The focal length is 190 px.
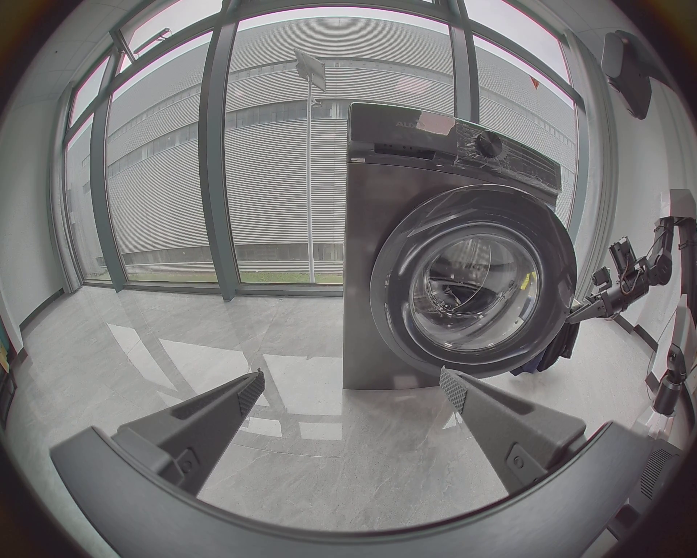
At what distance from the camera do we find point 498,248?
38.9 centimetres

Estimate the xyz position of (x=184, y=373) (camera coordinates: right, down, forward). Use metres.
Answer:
(-0.716, 0.416, 0.614)

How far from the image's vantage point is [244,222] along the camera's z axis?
1096mm

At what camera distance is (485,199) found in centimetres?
32.2

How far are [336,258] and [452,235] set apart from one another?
899 millimetres

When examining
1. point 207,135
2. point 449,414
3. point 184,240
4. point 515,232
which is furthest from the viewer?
point 184,240

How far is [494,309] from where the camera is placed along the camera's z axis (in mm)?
462

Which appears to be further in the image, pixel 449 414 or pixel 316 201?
pixel 316 201

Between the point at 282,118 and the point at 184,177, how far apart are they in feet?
2.492

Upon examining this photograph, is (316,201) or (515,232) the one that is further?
(316,201)

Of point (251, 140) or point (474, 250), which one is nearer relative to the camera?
point (474, 250)

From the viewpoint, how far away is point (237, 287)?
124.4cm

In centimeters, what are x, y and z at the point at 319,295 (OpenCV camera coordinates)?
(-19.1, 11.1, 126.2)

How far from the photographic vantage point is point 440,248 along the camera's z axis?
1.287 feet

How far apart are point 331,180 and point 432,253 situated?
0.839 m

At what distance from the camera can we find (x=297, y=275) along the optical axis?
127.3 cm

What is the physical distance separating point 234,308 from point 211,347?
1.141 ft

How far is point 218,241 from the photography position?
1.014m

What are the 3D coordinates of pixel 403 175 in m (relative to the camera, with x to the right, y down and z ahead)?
(0.109, -0.201, 0.333)

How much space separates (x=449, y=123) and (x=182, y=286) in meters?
1.837

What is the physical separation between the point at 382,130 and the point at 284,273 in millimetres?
1118

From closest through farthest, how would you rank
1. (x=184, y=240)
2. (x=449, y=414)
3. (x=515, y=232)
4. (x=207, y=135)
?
(x=515, y=232)
(x=449, y=414)
(x=207, y=135)
(x=184, y=240)

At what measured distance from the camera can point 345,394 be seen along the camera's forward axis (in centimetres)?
63.4
